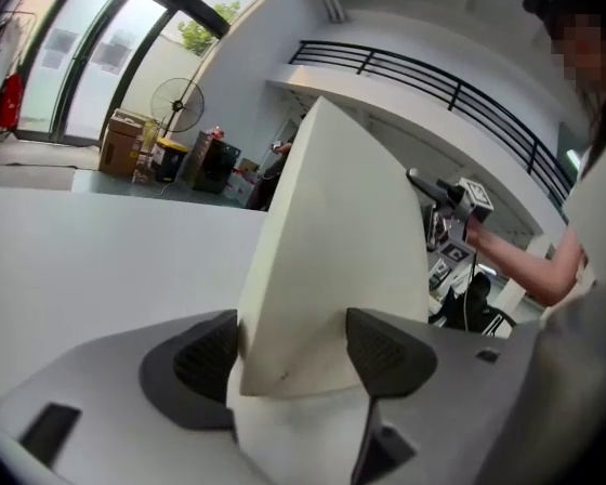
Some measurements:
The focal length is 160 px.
Between the point at (149, 170) and the point at (392, 142), the lens is nearest to the point at (149, 170).
Between the point at (311, 86) and the point at (205, 219), the lens is nearest to the point at (205, 219).
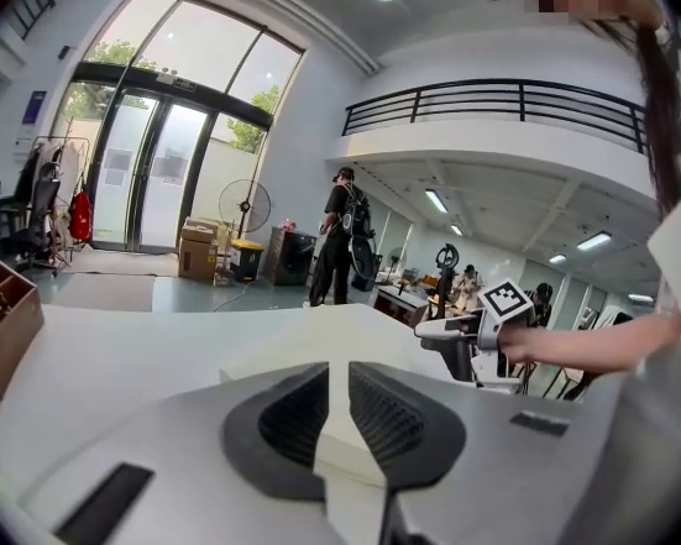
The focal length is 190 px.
Between the point at (318, 320) and the point at (223, 291), the lens is nearest to the point at (318, 320).
Between the point at (401, 145) and the point at (502, 263), the lens is nearest to the point at (401, 145).
